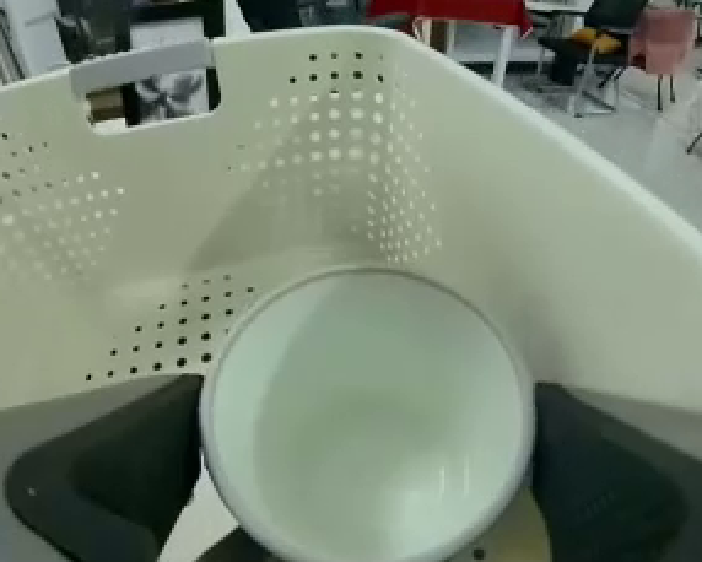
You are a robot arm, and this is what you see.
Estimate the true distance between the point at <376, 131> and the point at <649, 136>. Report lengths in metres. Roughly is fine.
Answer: 2.73 metres
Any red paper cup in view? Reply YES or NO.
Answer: NO
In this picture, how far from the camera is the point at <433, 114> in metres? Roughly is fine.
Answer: 0.13 metres
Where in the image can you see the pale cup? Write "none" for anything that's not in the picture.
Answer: <366, 415>
